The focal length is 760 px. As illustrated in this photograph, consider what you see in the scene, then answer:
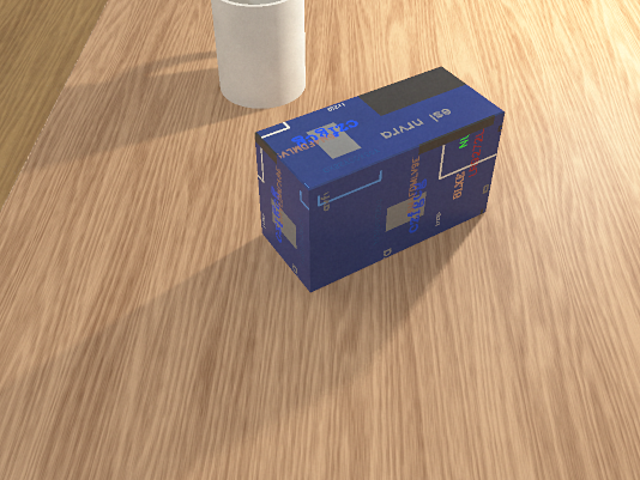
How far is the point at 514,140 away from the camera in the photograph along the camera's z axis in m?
0.56

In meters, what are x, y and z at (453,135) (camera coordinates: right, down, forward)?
(0.077, -0.060, 0.438)

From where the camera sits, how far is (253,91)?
0.58 meters

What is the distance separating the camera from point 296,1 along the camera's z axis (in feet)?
1.80

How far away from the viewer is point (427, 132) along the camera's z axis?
0.43 meters

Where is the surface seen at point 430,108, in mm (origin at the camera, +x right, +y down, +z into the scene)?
(66, -79, 452)

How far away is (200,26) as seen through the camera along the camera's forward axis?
27.11 inches

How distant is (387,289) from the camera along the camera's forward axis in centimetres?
45.9

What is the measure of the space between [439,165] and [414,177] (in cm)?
1.8

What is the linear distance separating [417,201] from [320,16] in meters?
0.31

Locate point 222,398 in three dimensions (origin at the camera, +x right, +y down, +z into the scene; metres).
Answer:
(-0.051, 0.083, 0.404)

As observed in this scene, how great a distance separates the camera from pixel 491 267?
47.2 centimetres

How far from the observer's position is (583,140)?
1.852 feet

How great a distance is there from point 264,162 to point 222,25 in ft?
0.55

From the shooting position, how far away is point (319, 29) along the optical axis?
2.248ft
